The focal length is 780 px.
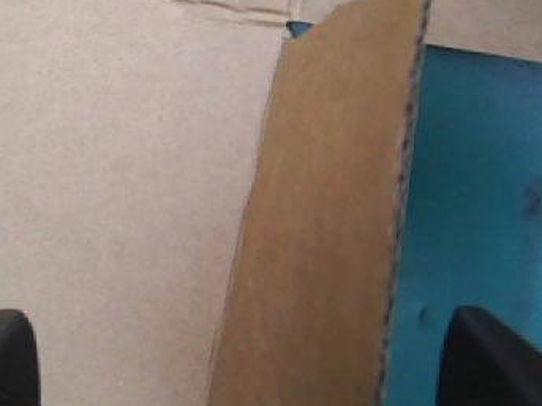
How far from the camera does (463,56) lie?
7.04 inches

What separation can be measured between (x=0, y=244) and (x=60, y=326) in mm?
28

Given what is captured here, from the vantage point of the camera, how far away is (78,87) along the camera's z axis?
0.655ft

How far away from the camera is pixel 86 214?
0.208 meters

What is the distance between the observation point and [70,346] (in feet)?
0.713

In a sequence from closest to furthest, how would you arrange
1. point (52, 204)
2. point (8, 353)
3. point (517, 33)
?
point (8, 353), point (517, 33), point (52, 204)

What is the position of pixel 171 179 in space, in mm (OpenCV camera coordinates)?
(-26, -6, 200)

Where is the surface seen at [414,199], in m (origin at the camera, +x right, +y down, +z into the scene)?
(0.034, -0.001, 0.188)

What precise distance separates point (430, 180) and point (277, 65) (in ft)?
0.149

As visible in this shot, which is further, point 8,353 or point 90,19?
point 90,19

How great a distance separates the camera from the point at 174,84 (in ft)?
0.637

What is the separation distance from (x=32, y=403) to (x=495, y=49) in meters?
0.122

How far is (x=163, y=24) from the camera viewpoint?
0.191 meters

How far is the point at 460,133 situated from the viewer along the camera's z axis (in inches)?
7.20

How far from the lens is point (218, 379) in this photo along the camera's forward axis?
19.4cm

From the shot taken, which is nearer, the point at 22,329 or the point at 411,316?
the point at 22,329

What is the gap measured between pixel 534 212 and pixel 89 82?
11.3cm

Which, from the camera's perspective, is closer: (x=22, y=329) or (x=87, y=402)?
(x=22, y=329)

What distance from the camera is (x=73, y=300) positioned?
214 millimetres

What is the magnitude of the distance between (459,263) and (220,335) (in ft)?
0.205

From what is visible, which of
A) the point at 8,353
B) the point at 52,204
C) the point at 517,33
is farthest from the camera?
the point at 52,204

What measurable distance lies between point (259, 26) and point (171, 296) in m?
0.075

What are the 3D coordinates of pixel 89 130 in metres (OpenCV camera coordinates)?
(-0.048, -0.019, 0.202)
